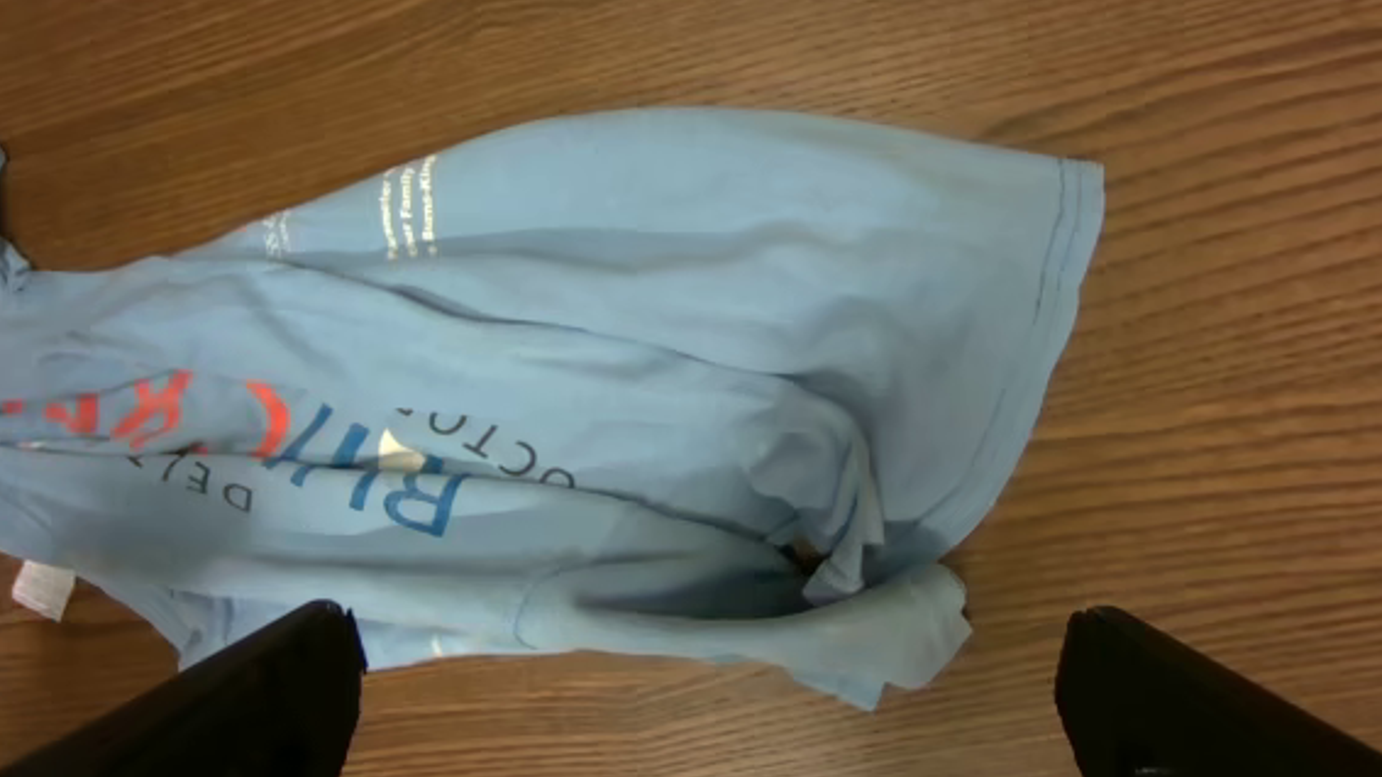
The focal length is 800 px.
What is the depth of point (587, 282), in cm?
30.6
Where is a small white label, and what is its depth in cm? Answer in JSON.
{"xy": [45, 582], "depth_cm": 35.9}
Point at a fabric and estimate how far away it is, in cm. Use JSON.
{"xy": [648, 345], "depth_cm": 30.9}
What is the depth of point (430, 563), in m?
0.32
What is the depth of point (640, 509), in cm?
30.9
